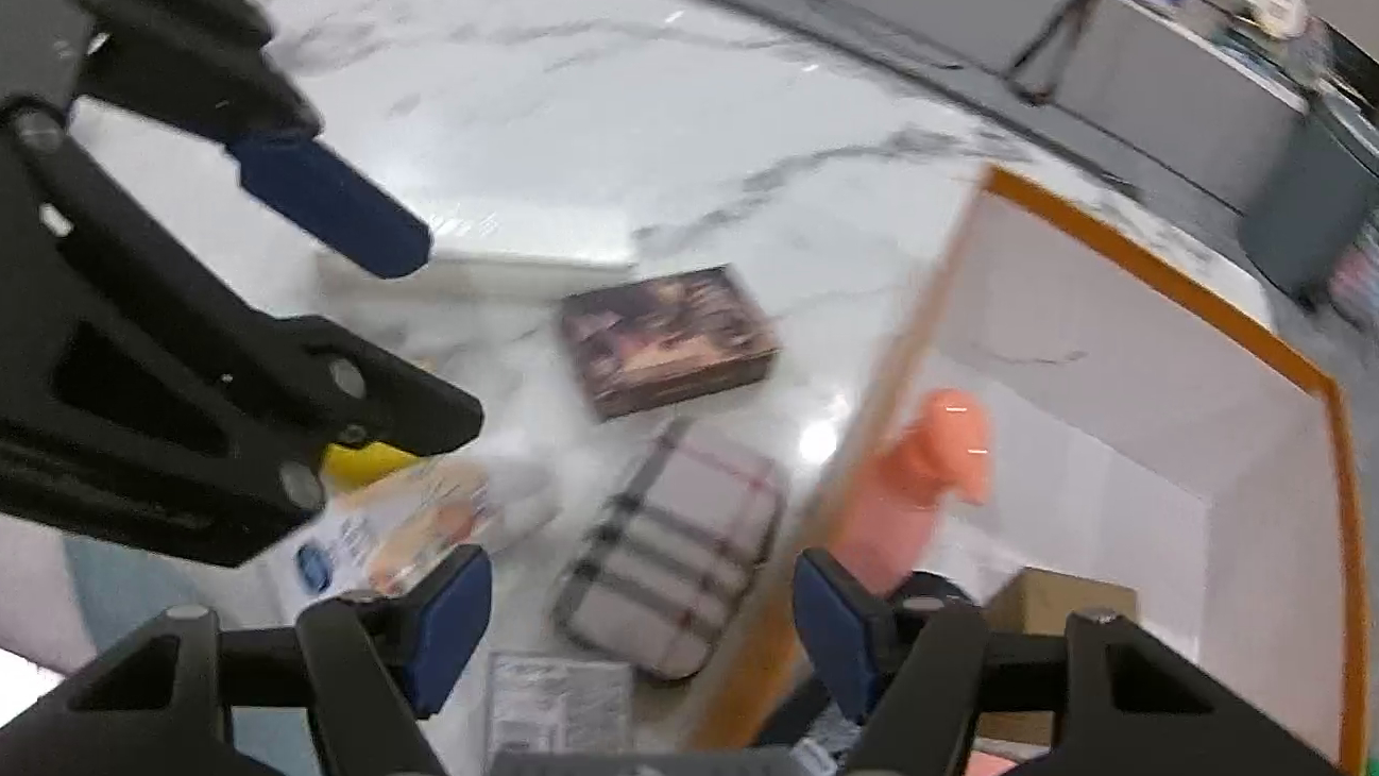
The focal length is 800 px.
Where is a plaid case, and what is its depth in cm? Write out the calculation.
Pixel: (660, 577)
Edges: (603, 510), (746, 590)
Size in pixels = √((746 − 603)² + (590 − 510)²) = 164 px
True size ≈ 6.2 cm
Distance from the camera = focal length × true size / size in pixels = 800 × 6.2 / 164 = 30.2 cm
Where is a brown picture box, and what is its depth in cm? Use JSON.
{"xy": [671, 337], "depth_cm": 35.2}
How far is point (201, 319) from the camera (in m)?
0.094
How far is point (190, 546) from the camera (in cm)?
9.2
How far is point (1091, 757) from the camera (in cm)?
5.6
